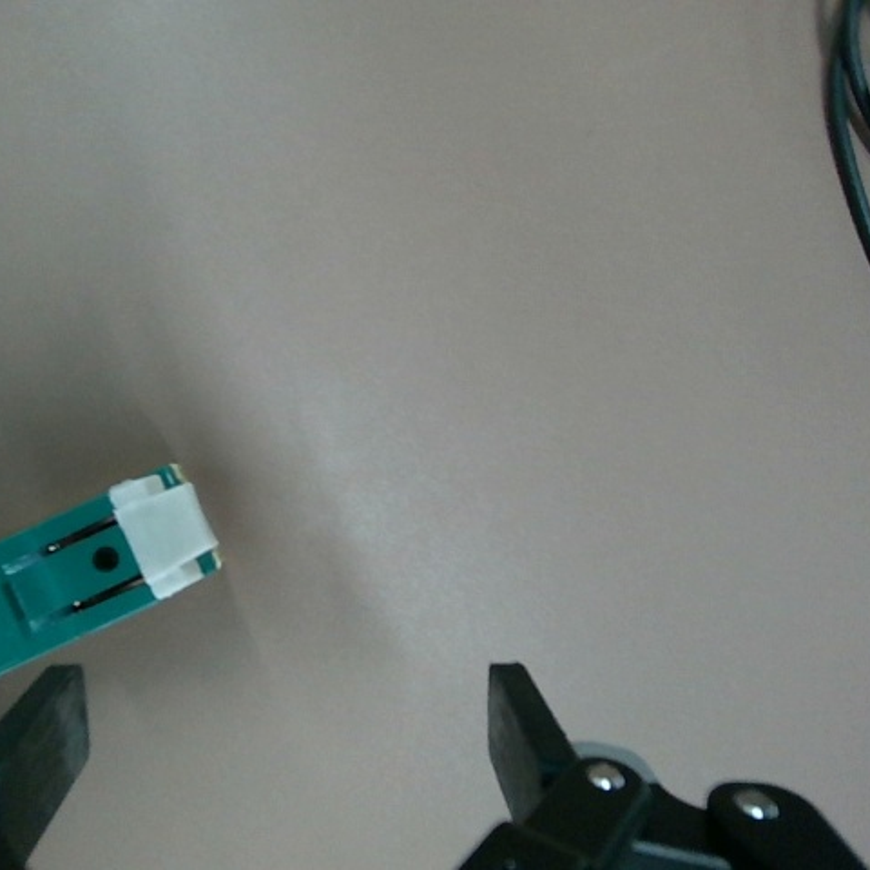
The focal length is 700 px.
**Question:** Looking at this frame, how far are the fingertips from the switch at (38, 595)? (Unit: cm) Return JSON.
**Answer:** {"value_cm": 12}

